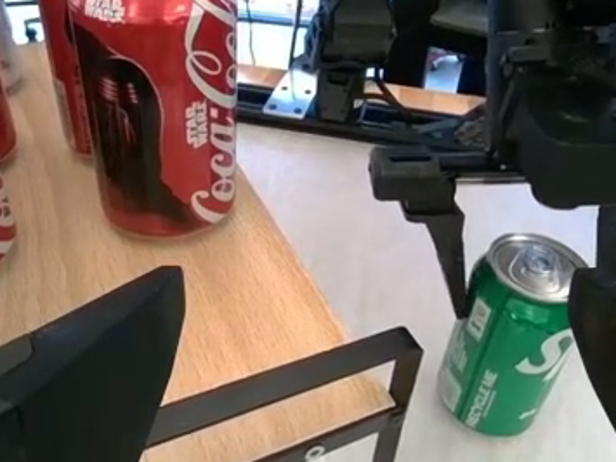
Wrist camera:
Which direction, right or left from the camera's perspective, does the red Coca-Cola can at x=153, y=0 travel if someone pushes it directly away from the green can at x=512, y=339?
left
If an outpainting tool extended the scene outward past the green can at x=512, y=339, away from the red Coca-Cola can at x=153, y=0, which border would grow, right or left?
right
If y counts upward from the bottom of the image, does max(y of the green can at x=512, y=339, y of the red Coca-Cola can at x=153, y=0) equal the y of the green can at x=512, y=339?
no
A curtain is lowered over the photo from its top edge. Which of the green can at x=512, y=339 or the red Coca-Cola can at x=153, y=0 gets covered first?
the red Coca-Cola can
